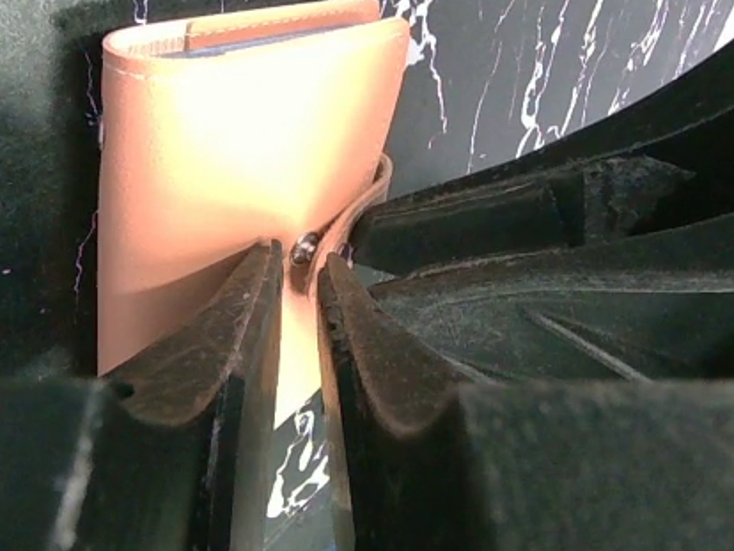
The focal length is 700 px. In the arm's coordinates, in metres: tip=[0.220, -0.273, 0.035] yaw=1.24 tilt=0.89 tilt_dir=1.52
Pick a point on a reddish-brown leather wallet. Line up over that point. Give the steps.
Reddish-brown leather wallet: at (249, 119)
Going straight down, the gripper lands at: (285, 258)
Error right in the picture ≈ -0.008 m
Error up in the picture ≈ 0.039 m
Picture right, in the arm's axes = (cos(yaw), sin(yaw)) = (cos(1.24), sin(1.24)) = (0.325, 0.946)
Picture up, in the arm's axes = (-sin(yaw), cos(yaw)) = (-0.946, 0.325)
Move = error right * picture right + error up * picture up = -0.008 * (0.325, 0.946) + 0.039 * (-0.946, 0.325) = (-0.039, 0.005) m
New position = tip + move = (0.220, -0.273) + (-0.039, 0.005) = (0.181, -0.268) m
Length of the move = sqrt((-0.039)^2 + 0.005^2) = 0.039 m
Lined up before moving (within 0.02 m)? 0.039 >= 0.02, so no
